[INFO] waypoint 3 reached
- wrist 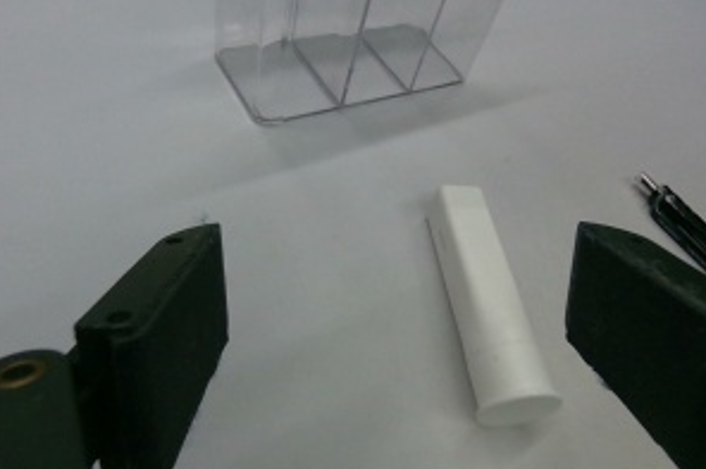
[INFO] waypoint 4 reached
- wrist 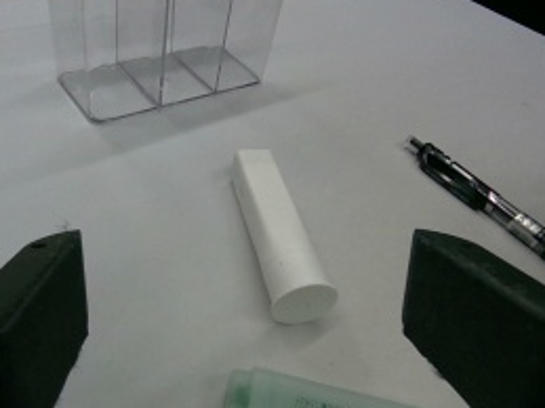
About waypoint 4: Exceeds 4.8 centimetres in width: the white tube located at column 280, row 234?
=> Nope.
